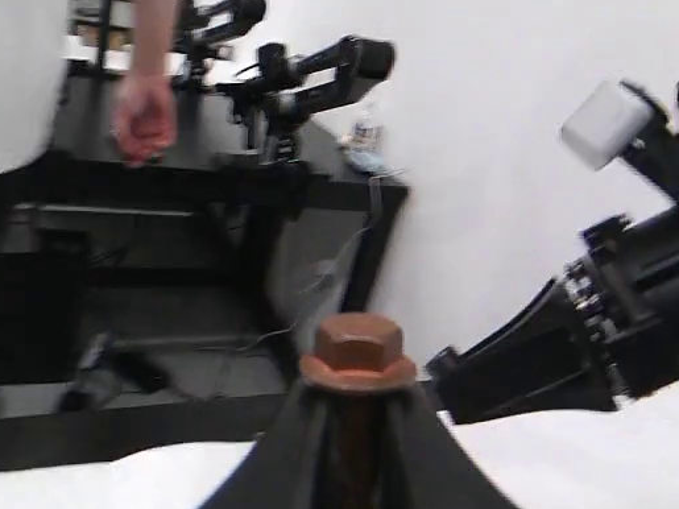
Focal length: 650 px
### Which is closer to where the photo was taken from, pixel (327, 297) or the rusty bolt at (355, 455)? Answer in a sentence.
Out of pixel (327, 297) and the rusty bolt at (355, 455), closest to the camera is the rusty bolt at (355, 455).

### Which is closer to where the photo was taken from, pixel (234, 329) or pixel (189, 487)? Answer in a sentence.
Out of pixel (234, 329) and pixel (189, 487), closest to the camera is pixel (189, 487).

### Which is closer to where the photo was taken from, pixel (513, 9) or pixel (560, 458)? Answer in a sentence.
Out of pixel (513, 9) and pixel (560, 458), closest to the camera is pixel (560, 458).

